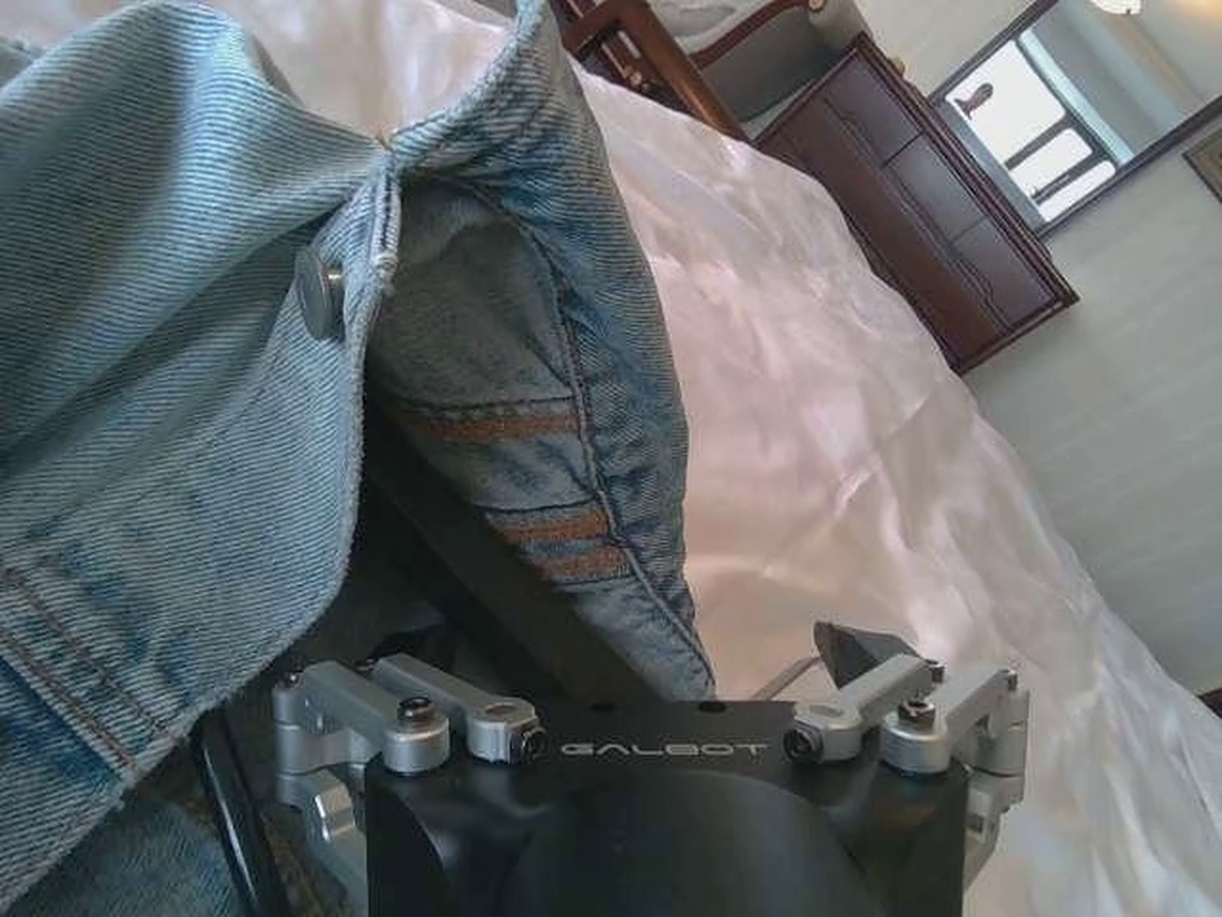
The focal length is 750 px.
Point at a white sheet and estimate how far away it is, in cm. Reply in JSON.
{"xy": [854, 495], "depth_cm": 53.1}
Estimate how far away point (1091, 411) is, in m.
2.717
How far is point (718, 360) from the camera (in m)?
0.472
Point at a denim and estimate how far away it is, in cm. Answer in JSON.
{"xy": [180, 425], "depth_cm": 14.5}
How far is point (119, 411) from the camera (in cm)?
14.1
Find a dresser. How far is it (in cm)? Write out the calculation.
Location: (940, 234)
Edge pixels: (809, 86), (1025, 331)
Apparent size = sqrt((1025 - 809)^2 + (331 - 86)^2) = 327 px
True size: about 113.0 cm
Depth = focal length * true size / apparent size = 750 * 113.0 / 327 = 259.2 cm
